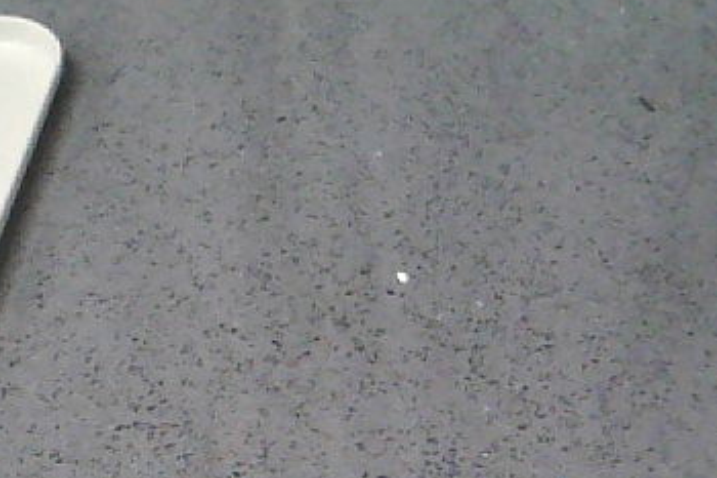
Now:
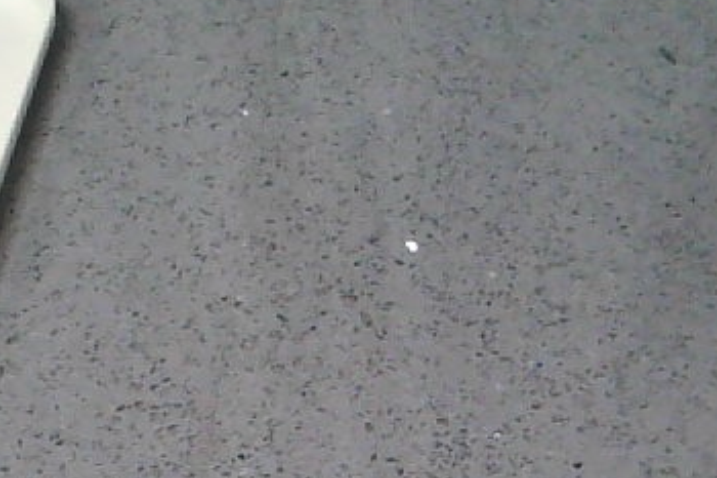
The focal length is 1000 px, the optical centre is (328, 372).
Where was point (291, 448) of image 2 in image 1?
[285, 466]
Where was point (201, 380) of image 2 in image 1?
[198, 401]
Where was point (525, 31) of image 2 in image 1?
[510, 81]
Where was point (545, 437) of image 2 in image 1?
[532, 457]
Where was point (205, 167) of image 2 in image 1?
[204, 203]
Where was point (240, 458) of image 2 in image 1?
[235, 475]
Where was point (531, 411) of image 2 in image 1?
[518, 431]
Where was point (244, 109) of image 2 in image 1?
[242, 151]
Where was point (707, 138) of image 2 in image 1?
[685, 179]
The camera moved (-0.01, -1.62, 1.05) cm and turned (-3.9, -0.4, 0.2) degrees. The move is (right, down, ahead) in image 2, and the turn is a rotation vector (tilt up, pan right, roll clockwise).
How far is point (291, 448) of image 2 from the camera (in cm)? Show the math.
Match in image 1: (285, 466)
Lens distortion: small
With the camera's turn undone = (285, 466) rotated by (3.9, 0.4, -0.2) degrees = (292, 398)
Shift in y = 398 - 448 = -50 px
Pixels from centre = 398 - 372 = 26 px
Depth = (focal length * move down - pixels from centre * move ahead) / shift = (1000 * (-1.62) - 26 * 1.05) / (-50) = (-1620 - 27.3) / (-50) = -1647.3 / (-50) = 32.9 cm
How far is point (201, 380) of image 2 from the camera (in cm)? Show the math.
Match in image 1: (198, 401)
Lens distortion: small
With the camera's turn undone = (198, 401) rotated by (3.9, 0.4, -0.2) degrees = (205, 333)
Shift in y = 333 - 380 = -47 px
Pixels from centre = 333 - 372 = -39 px
Depth = (focal length * move down - pixels from centre * move ahead) / shift = (1000 * (-1.62) - (-39) * 1.05) / (-47) = (-1620 - (-40.95)) / (-47) = -1579.05 / (-47) = 33.6 cm
